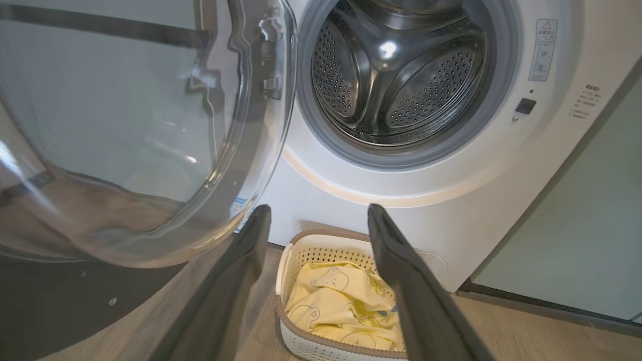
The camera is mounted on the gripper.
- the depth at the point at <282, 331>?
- The camera is 0.423 m from the point at <282, 331>.
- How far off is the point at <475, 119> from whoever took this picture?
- That's 0.391 m.
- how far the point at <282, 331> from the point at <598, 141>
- Approximately 0.571 m.
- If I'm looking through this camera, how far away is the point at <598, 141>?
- 0.354 m from the camera.
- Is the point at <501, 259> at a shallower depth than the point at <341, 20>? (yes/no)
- no
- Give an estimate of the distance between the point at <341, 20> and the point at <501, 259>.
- Just about 0.551 m.
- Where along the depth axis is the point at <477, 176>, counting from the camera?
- Depth: 0.439 m.
